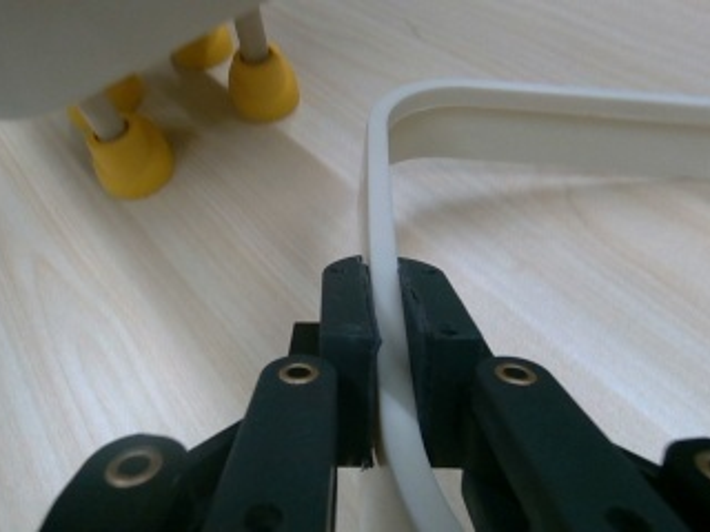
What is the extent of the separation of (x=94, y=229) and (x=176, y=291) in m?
0.056

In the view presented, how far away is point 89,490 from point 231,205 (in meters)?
0.173

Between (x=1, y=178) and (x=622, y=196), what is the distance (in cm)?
29.0

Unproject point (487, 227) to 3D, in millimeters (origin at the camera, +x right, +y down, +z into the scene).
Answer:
(53, -16, 198)

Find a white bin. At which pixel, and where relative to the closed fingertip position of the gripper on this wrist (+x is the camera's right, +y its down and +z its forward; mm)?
[34,52], offset (-94, -66, 17)

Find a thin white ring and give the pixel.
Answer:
(577, 123)

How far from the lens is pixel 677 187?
8.01 inches

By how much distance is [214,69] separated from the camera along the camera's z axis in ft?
0.886

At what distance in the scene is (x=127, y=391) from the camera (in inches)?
6.61

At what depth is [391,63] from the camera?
0.263 metres

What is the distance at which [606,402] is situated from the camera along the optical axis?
0.157 m

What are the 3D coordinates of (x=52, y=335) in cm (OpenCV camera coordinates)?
(-11.8, 2.7, 18.2)

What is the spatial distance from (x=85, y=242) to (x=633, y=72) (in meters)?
0.275

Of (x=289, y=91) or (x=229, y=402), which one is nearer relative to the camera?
(x=229, y=402)

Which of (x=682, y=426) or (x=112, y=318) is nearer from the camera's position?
(x=682, y=426)

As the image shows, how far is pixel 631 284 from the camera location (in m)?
0.180

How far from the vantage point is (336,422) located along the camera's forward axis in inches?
2.40

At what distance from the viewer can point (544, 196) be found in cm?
20.5

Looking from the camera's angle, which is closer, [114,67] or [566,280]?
[114,67]
